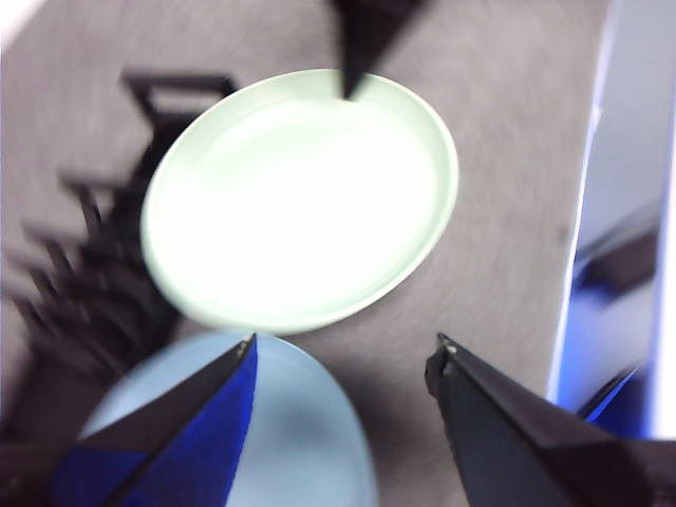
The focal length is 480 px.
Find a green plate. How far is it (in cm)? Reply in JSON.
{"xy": [299, 200], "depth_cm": 34.3}
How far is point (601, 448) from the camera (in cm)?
6.1
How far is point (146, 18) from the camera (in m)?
0.625
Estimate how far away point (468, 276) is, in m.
0.321
